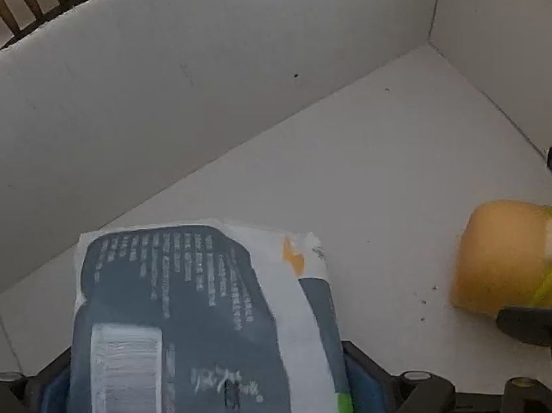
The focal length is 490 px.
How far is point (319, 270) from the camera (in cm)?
16.2
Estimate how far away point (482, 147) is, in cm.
21.6
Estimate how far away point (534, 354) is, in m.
0.171
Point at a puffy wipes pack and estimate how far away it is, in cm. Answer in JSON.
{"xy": [209, 372], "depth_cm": 11.8}
